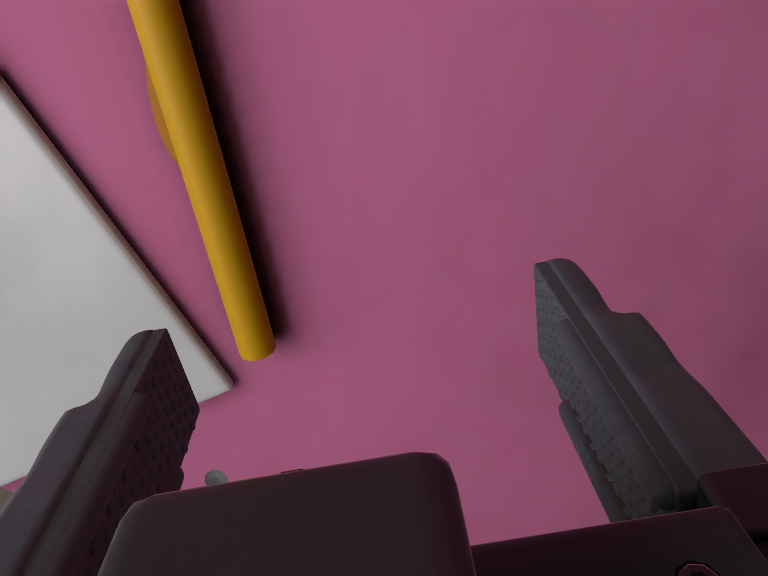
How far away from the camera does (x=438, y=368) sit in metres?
0.341

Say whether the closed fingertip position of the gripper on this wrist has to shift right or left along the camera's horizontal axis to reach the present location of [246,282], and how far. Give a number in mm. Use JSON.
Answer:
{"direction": "left", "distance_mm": 61}

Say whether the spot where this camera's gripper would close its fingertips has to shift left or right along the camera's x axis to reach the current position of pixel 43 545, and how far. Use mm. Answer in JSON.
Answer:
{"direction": "left", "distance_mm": 48}

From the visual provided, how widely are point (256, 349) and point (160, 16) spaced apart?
15.9 centimetres

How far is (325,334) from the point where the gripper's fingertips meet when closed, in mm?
173

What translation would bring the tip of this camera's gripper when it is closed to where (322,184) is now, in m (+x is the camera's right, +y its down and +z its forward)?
(-0.023, -0.064, 0.130)

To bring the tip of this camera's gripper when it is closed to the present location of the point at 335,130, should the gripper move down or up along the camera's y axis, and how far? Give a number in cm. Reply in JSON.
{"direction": "up", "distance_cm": 8.7}

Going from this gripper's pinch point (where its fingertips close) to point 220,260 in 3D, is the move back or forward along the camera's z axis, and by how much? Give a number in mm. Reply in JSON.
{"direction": "forward", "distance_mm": 125}

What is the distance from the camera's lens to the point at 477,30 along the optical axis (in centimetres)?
25.6

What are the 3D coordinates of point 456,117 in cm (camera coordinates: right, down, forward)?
(3.4, -7.9, 27.3)

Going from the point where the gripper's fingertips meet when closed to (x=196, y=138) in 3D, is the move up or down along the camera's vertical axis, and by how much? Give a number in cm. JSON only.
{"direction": "up", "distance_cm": 7.8}

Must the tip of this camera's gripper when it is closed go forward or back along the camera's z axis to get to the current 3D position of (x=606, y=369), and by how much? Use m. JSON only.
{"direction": "back", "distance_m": 0.049}

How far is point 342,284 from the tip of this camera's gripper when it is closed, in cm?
15.8

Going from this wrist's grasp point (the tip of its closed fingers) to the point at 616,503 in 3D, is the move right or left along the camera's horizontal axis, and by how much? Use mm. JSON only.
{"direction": "right", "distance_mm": 50}

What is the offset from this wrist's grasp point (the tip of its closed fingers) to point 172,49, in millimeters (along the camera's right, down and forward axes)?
(-79, -110, 81)

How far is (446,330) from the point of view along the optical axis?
329mm

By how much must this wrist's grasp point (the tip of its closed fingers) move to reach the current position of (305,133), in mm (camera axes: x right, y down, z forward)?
(-30, -86, 118)

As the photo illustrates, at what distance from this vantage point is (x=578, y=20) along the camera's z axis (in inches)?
10.03
